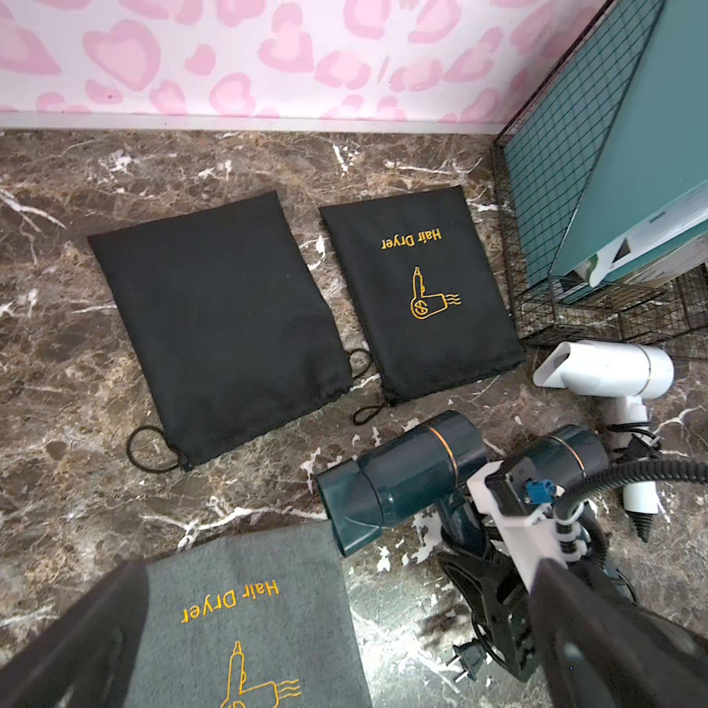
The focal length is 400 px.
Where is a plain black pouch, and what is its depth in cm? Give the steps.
Location: (220, 303)
Edges: (190, 214), (246, 441)
Span in the image = sqrt((246 - 190)^2 + (441 - 214)^2) = 234 px
True span ≈ 23.8 cm
Distance = focal length * true span / span in the image = 400 * 23.8 / 234 = 40.7 cm
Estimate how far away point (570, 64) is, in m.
0.477
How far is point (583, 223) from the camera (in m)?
0.446
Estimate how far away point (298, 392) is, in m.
0.417
